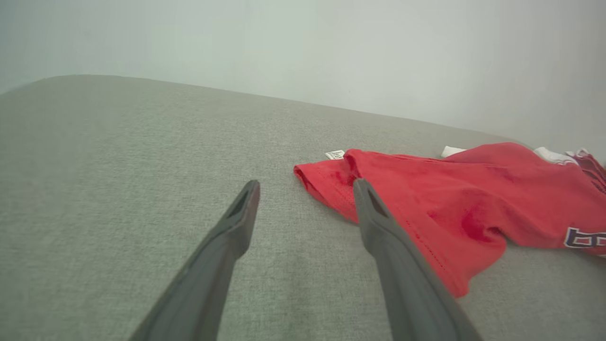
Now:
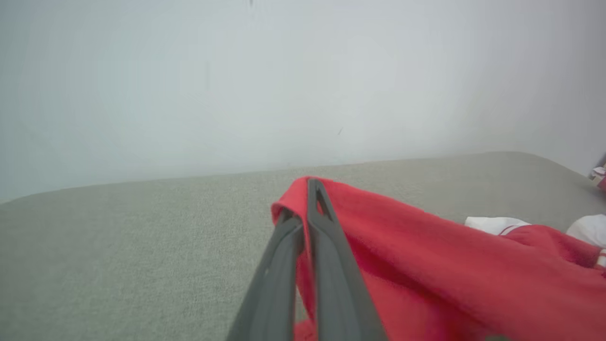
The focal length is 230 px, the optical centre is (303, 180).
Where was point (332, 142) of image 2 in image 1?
[344, 93]
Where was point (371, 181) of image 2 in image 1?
[371, 118]
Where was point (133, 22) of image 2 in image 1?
out of view
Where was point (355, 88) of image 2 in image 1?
[374, 45]
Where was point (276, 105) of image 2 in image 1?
[301, 46]
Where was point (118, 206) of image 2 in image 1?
[163, 89]
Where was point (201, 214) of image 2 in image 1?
[230, 105]
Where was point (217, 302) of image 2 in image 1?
[240, 146]
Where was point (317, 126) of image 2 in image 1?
[334, 74]
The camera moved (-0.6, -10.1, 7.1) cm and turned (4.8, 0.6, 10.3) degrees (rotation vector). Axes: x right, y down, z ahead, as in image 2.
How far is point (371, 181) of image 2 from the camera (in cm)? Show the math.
In image 1: (371, 118)
Lens distortion: small
Corrected for the turn = (371, 118) rotated by (-4.8, -0.6, -10.3) degrees = (357, 128)
Parallax in y = 128 - 181 = -53 px
Pixels from centre = 128 - 180 = -52 px
Depth = (focal length × move down - pixels from centre × move ahead) / parallax = (230 × (-10.1) - (-52) × 7.1) / (-53) = (-2323 - (-369.2)) / (-53) = -1953.8 / (-53) = 36.9 cm
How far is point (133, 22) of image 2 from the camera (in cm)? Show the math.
In image 1: out of view, so can't triangulate
Depth ≈ 34.7 cm
